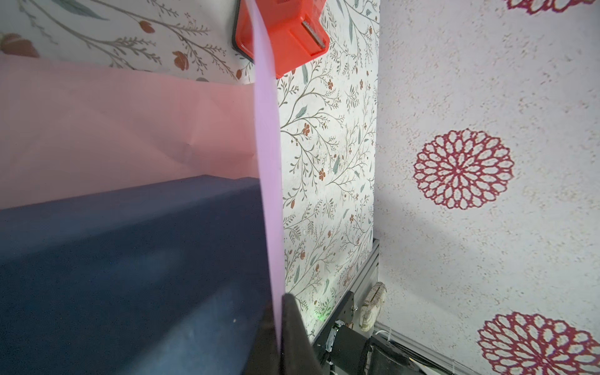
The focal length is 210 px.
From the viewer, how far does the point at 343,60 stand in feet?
1.125

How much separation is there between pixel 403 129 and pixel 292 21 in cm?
47.7

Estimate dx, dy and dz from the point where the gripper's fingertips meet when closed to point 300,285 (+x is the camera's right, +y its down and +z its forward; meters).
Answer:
(0.028, 0.087, 0.215)

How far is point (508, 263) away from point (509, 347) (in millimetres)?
202

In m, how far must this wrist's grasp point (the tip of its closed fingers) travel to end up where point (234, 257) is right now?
0.033

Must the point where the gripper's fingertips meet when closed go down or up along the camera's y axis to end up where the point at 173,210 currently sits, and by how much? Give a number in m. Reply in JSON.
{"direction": "up", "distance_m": 0.041}

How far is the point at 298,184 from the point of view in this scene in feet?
0.919

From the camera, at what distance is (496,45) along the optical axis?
0.397m

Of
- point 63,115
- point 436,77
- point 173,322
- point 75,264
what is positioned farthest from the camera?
point 436,77

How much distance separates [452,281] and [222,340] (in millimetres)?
656

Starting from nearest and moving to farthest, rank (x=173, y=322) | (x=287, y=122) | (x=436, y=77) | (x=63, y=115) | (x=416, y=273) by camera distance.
(x=173, y=322) < (x=63, y=115) < (x=287, y=122) < (x=436, y=77) < (x=416, y=273)

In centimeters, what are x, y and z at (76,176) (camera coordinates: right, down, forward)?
(-11.4, -0.5, 11.6)

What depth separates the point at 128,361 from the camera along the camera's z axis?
77 millimetres

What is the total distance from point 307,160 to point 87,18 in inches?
9.13

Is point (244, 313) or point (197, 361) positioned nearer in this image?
point (197, 361)

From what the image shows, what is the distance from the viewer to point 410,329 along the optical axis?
2.098 feet

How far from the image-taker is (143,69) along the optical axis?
5.35 inches

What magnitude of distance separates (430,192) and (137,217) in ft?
2.014

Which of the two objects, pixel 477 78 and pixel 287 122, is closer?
pixel 287 122

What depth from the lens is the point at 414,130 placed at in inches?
20.13

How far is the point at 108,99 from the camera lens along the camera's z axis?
124 mm

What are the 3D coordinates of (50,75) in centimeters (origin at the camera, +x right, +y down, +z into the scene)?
(-11.7, -5.2, 10.5)

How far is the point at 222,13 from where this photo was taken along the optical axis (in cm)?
17.3

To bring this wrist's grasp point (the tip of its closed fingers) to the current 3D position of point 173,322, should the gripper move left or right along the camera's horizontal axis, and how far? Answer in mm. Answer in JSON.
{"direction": "left", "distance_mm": 45}

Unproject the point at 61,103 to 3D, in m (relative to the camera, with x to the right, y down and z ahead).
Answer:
(-0.115, -0.040, 0.109)

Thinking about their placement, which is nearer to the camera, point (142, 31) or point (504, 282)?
point (142, 31)

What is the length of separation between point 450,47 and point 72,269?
0.632 meters
